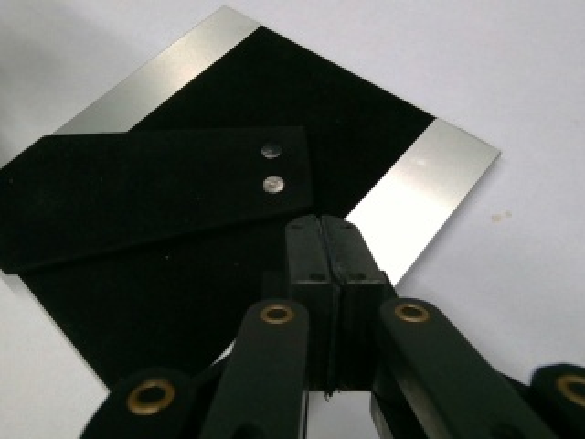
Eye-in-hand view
| depth to pixel [573, 48] | 7.3 inches |
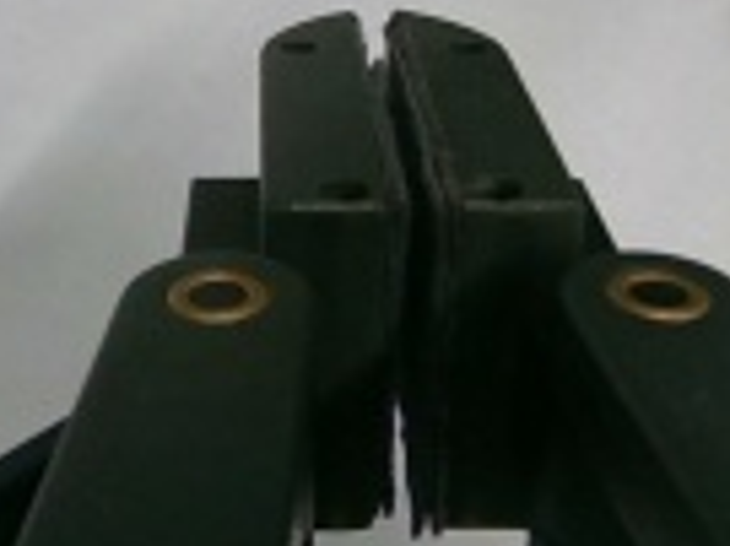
| depth to pixel [629, 370] | 2.7 inches |
